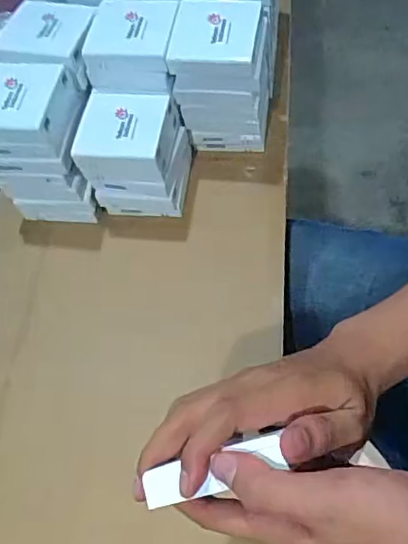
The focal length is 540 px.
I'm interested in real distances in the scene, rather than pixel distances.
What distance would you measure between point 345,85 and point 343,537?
1.632 m

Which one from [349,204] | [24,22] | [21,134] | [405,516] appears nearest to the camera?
[405,516]

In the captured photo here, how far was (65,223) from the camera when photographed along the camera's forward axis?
639 mm

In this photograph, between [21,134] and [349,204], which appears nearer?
[21,134]

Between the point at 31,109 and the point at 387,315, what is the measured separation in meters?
0.368

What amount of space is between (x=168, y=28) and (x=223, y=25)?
55 mm

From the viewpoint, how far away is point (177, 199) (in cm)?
59.9

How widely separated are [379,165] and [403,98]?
10.89 inches

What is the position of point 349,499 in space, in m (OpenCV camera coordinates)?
(0.071, 0.111, 0.253)

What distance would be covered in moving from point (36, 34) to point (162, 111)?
0.149 metres

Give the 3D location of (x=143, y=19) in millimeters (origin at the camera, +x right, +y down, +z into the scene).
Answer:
(-59, -254, 557)

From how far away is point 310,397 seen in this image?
302mm

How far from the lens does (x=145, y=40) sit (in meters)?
0.543

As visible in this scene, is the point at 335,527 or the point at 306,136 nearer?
the point at 335,527

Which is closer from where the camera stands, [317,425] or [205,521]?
[317,425]

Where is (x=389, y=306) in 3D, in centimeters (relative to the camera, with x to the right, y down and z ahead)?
(13.8, 2.6, 38.6)

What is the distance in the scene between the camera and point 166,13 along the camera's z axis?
0.564 m

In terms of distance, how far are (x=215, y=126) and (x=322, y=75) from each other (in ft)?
4.019

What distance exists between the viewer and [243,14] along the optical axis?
54.5 centimetres

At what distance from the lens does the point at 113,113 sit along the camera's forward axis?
1.825ft

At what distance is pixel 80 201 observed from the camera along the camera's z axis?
1.947 ft

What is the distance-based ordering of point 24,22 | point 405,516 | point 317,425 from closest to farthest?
point 405,516
point 317,425
point 24,22

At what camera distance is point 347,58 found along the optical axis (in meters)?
1.705
